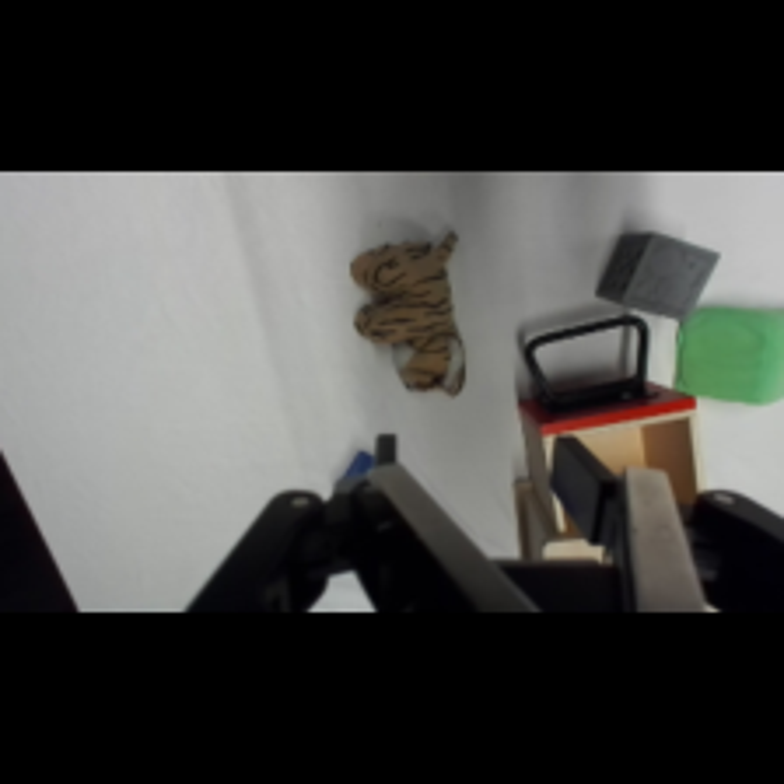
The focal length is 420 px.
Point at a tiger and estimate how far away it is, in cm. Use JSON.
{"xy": [411, 316], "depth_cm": 33.6}
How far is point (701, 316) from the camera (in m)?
0.375
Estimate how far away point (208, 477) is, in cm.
45.8
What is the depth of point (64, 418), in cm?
44.4
